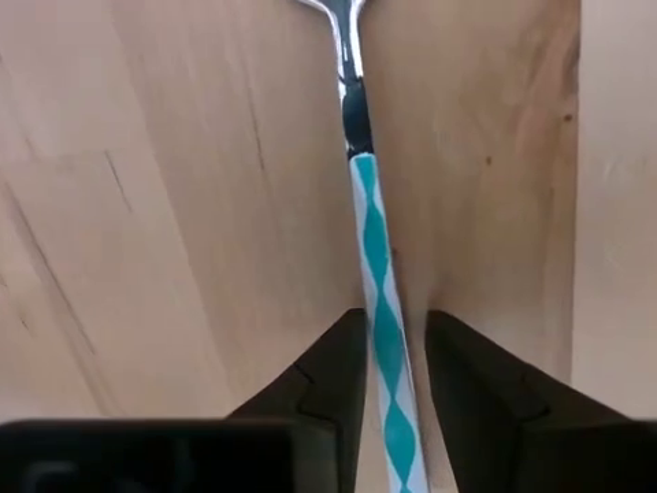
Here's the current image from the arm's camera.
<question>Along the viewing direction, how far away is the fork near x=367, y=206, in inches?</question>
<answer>approx. 3.9 in</answer>
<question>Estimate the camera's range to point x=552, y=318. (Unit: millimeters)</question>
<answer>approx. 100 mm</answer>
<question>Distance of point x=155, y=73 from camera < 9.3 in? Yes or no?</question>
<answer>yes</answer>
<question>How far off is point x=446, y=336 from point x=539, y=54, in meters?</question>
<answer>approx. 0.058 m</answer>
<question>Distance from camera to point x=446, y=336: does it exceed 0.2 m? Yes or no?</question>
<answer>no</answer>
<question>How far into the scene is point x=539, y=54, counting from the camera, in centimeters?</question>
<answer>approx. 8.2 cm</answer>
